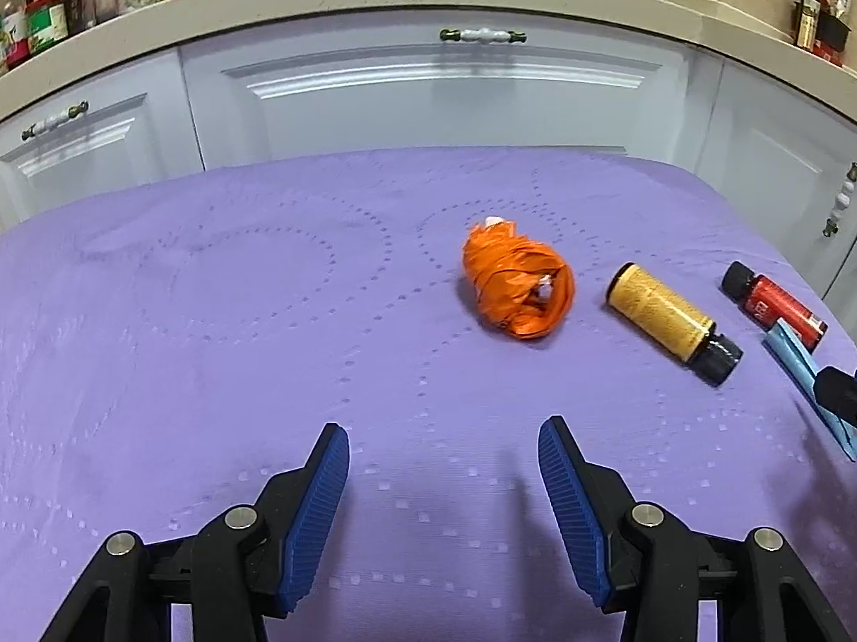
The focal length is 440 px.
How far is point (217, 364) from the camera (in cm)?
17.7
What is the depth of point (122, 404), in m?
0.157
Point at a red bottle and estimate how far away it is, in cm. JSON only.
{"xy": [764, 301], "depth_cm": 19.4}
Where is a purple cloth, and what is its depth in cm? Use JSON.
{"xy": [144, 352], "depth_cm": 17.9}
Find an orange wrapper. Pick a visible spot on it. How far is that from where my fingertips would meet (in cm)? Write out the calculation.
Where the fingertips would meet: pixel (442, 438), depth ≈ 13.1 cm
Orange wrapper: pixel (505, 266), depth ≈ 17.8 cm
Forward = object depth - fingertip depth = 17.8 - 13.1 = 4.7 cm
Right of the fingertips ≈ 2.6 cm
Down from the fingertips ≈ -5.9 cm
Distance = √(forward² + right² + down²) = √(4.7² + 2.6² + (-5.9)²) = 8.0 cm
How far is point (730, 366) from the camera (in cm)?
16.1
